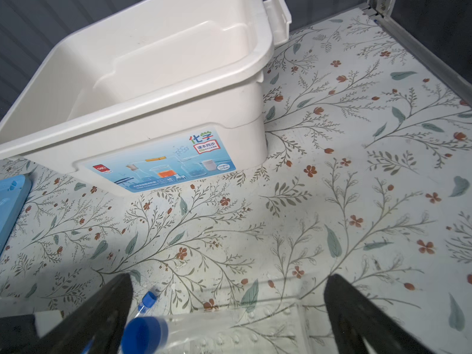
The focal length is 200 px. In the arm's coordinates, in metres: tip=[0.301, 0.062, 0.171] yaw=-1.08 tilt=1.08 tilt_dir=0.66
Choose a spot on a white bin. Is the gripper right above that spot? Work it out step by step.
White bin: at (135, 112)
Where the gripper would land: (268, 301)
Gap right in the picture ≈ -0.077 m
Gap up in the picture ≈ 0.124 m
Picture right, in the arm's axes = (cos(yaw), sin(yaw)) = (cos(-1.08), sin(-1.08)) = (0.471, -0.882)
Picture up, in the arm's axes = (-sin(yaw), cos(yaw)) = (0.882, 0.471)
Move = gap right × picture right + gap up × picture up = -0.077 × (0.471, -0.882) + 0.124 × (0.882, 0.471) = (0.073, 0.126) m
Goal = tip + move = (0.301, 0.062) + (0.073, 0.126) = (0.374, 0.188) m
Length of the move = √(0.073² + 0.126²) = 0.146 m
Lined up (within 0.02 m)? 0.146 ≥ 0.02, so no
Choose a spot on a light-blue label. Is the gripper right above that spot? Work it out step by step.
Light-blue label: at (184, 158)
Where the gripper would land: (268, 301)
Gap right in the picture ≈ -0.081 m
Gap up in the picture ≈ 0.146 m
Picture right, in the arm's axes = (cos(yaw), sin(yaw)) = (cos(-1.08), sin(-1.08)) = (0.471, -0.882)
Picture up, in the arm's axes = (-sin(yaw), cos(yaw)) = (0.882, 0.471)
Move = gap right × picture right + gap up × picture up = -0.081 × (0.471, -0.882) + 0.146 × (0.882, 0.471) = (0.091, 0.140) m
Goal = tip + move = (0.301, 0.062) + (0.091, 0.140) = (0.392, 0.202) m
Length of the move = √(0.091² + 0.140²) = 0.167 m
Lined up (within 0.02 m)? 0.167 ≥ 0.02, so no
